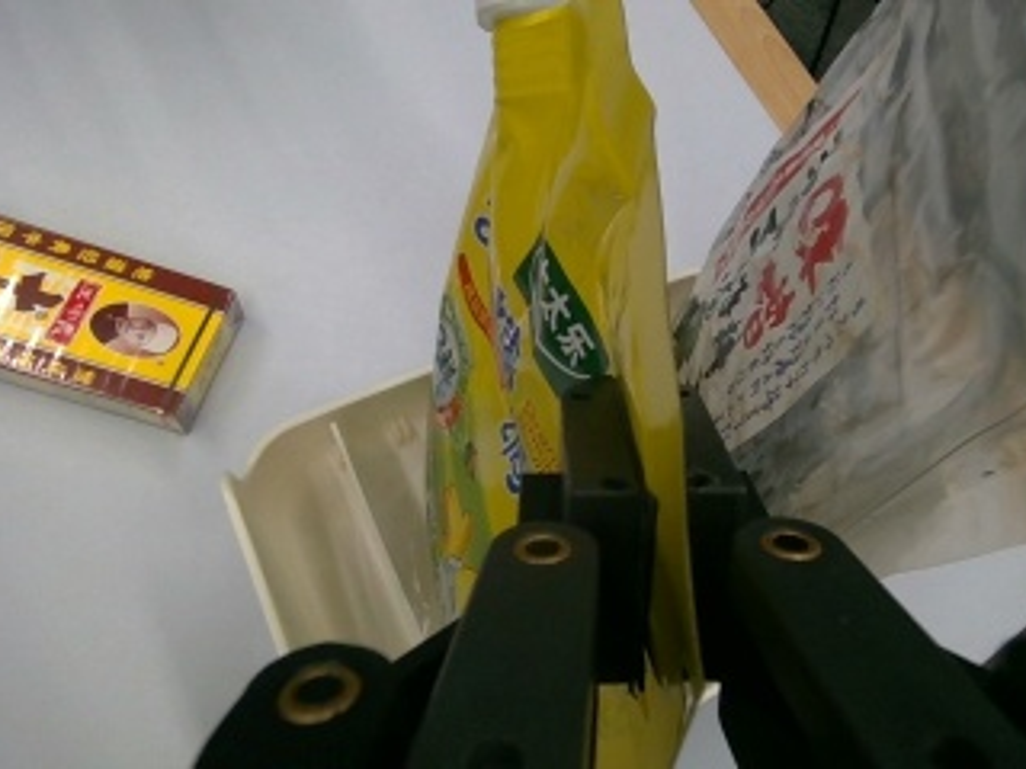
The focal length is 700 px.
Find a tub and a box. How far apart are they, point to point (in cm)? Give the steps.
Tub: pixel (322, 514), depth ~ 28.0 cm
Box: pixel (56, 305), depth ~ 27.0 cm
Gap in the image plane ~ 13.1 cm
Depth gap = 28.0 - 27.0 = 1.0 cm
Distance = sqrt(gap in the image plane**2 + depth gap**2) = sqrt(13.1**2 + 1.0**2) = 13.1 cm
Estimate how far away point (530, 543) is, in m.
0.072
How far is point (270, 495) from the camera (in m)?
0.253
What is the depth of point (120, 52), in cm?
34.1
